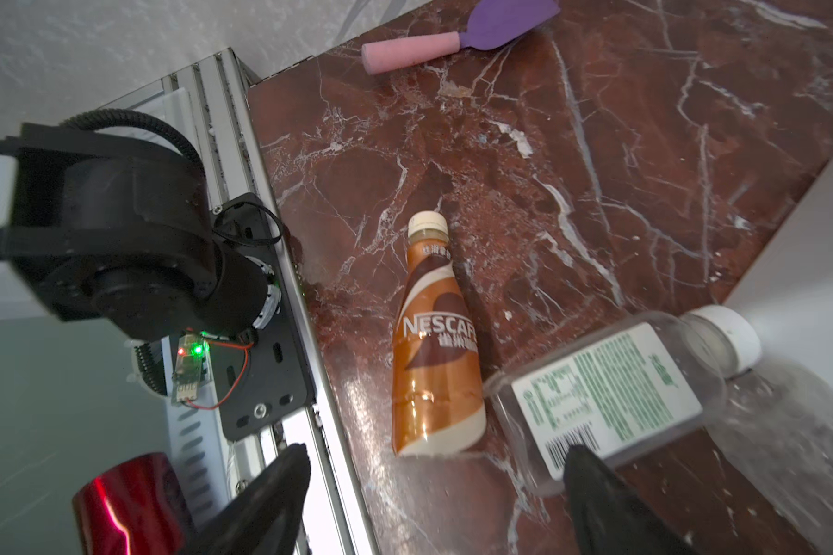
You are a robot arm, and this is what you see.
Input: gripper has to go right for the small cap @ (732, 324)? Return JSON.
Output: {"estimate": true}
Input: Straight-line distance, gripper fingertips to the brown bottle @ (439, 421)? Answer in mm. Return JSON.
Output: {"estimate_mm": 76}
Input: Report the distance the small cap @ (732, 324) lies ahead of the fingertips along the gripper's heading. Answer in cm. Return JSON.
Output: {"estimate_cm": 9.2}
